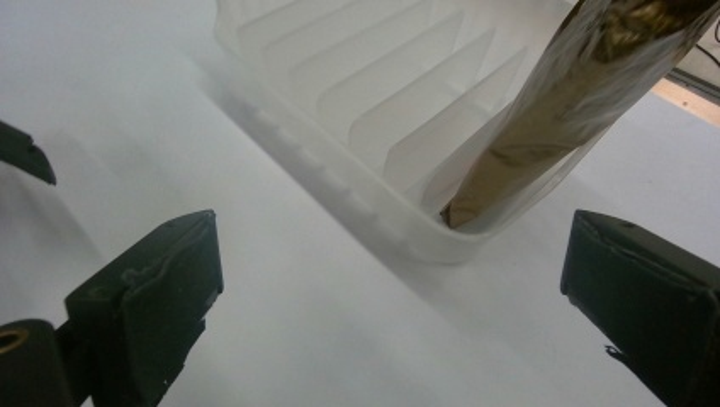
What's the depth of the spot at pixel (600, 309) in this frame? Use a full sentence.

The depth of the spot at pixel (600, 309) is 7.9 cm.

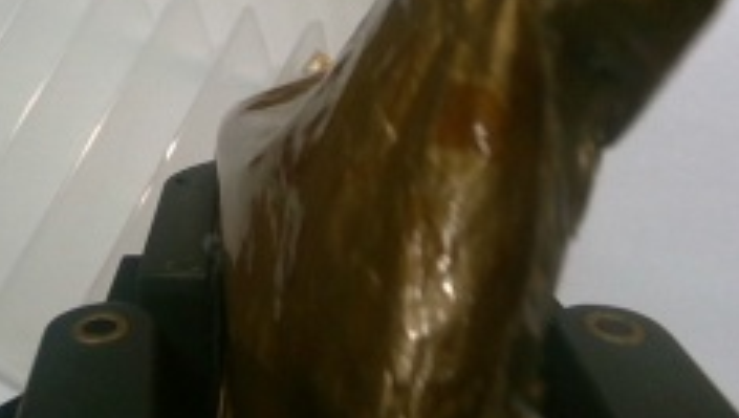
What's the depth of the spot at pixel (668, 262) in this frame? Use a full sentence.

The depth of the spot at pixel (668, 262) is 24.6 cm.

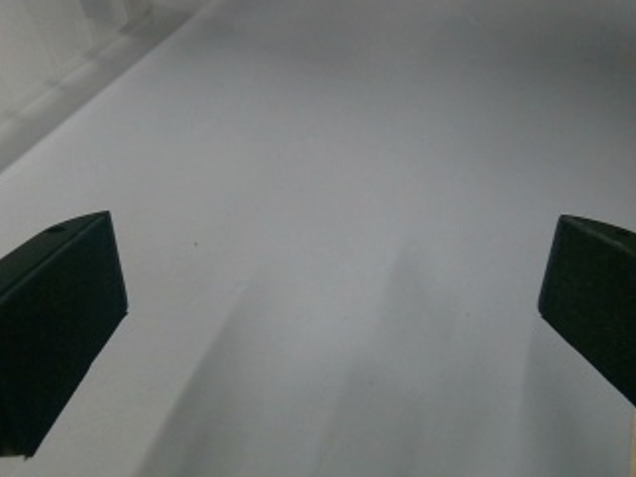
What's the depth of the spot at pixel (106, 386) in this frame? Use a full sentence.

The depth of the spot at pixel (106, 386) is 12.2 cm.

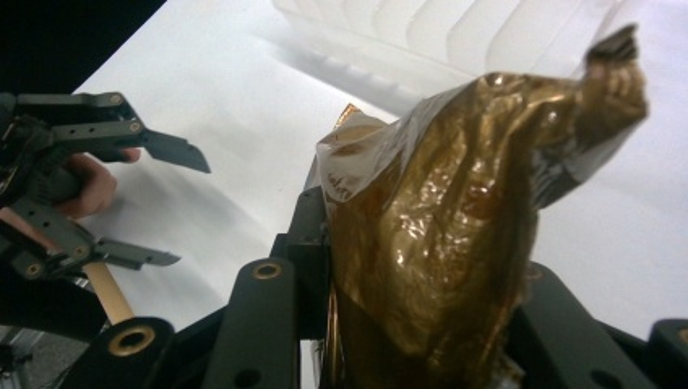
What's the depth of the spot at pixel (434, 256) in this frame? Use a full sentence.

The depth of the spot at pixel (434, 256) is 6.1 cm.

